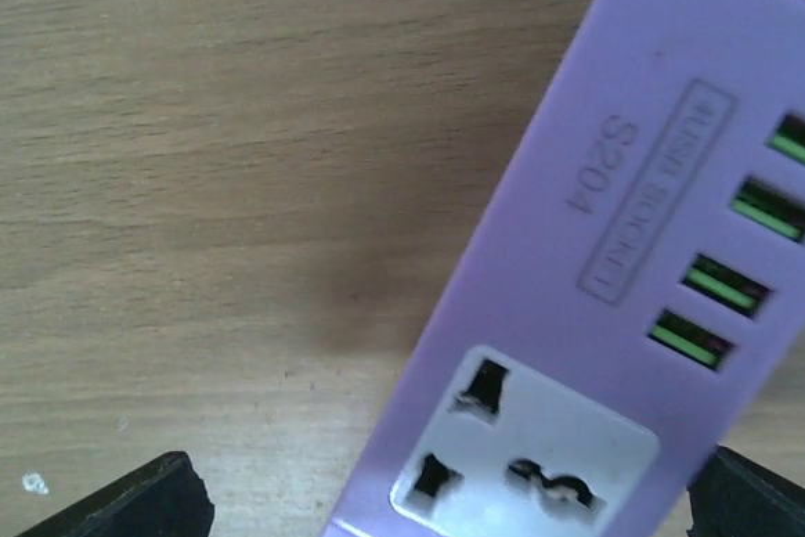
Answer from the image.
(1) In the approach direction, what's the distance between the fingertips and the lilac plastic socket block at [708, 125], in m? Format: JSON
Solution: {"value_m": 0.006}
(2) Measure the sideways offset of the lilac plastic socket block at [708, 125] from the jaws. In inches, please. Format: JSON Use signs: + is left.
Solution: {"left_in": -1.4}
